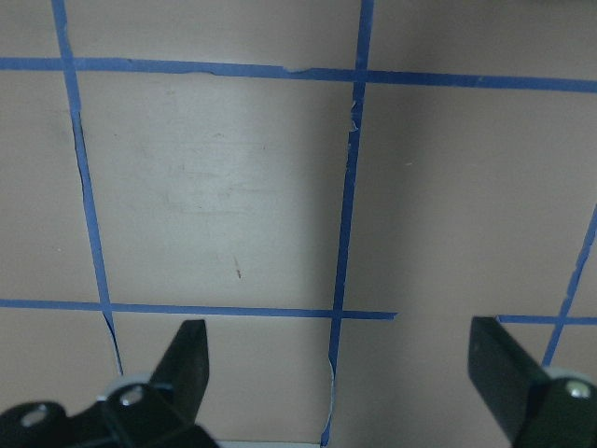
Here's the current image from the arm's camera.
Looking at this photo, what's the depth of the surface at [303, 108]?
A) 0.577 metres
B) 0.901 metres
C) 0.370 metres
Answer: C
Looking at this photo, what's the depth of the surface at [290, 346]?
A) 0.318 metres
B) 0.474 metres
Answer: B
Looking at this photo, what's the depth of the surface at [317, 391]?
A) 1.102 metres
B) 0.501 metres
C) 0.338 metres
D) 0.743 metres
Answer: B
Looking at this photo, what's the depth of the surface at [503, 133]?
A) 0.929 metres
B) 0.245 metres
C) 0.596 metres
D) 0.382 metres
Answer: D
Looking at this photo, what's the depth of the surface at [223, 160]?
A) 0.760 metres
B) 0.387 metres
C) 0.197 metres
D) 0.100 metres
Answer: B
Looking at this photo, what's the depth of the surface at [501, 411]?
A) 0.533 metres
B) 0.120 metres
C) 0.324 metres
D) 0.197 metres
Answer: B
